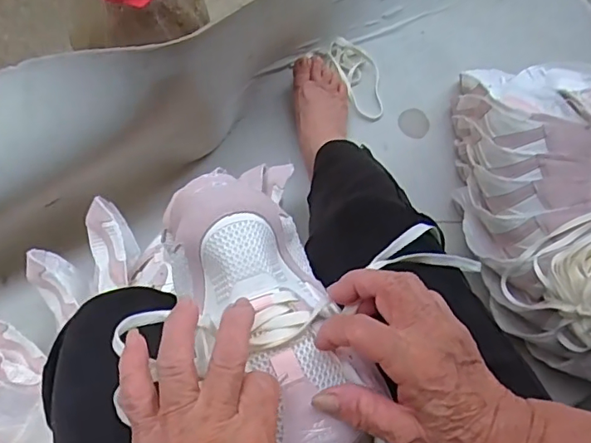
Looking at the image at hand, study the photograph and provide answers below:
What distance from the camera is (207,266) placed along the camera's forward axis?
35.6cm

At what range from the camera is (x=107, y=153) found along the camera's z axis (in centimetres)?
64.0

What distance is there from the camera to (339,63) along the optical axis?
84.1 centimetres

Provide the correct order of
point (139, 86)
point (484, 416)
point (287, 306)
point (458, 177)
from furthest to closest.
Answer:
point (458, 177) → point (139, 86) → point (287, 306) → point (484, 416)

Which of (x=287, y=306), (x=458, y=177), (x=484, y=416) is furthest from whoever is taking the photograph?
(x=458, y=177)

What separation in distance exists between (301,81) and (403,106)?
0.556ft

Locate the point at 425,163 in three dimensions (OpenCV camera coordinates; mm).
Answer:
(199, -88, 805)

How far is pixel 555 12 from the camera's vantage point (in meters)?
0.893

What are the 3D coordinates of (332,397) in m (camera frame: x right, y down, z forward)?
(0.021, 0.100, 0.299)

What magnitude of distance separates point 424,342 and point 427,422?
0.133 feet

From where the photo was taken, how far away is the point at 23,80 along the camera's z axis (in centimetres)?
57.9

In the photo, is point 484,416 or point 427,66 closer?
point 484,416

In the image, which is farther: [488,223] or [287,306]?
[488,223]

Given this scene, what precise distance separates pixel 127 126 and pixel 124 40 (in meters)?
0.105

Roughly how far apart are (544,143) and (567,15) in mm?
393

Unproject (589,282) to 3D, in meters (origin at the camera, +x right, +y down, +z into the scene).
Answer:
(0.309, 0.064, 0.552)

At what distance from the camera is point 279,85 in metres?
0.822

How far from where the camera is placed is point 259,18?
0.673 m

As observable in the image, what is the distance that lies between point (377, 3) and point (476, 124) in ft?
0.952

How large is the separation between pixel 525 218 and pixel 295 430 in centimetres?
44.9

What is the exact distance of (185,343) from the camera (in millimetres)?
280

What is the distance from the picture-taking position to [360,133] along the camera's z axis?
2.648 feet

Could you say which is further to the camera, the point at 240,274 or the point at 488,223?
the point at 488,223
